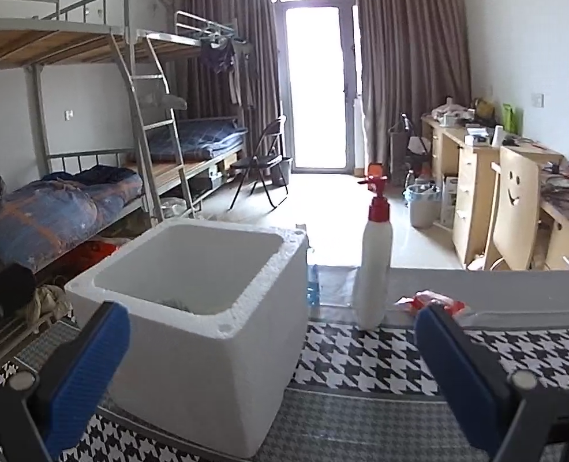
Need the camera-distance difference: pixel (391, 89) minus pixel (8, 259). Give it in feet. A rough figure will do. Answer: Taking pixel (8, 259) as the reference, pixel (391, 89) is farther away by 7 ft.
How much greater is the camera distance to pixel (346, 129) than to pixel (240, 442), in feet? A rough figure will do. Answer: Behind pixel (240, 442), at a greater camera distance, sits pixel (346, 129), by 12 ft.
What's the depth of pixel (445, 97) in this frame, in feet? A rough figure will do. Answer: The estimated depth of pixel (445, 97) from the camera is 11 ft.
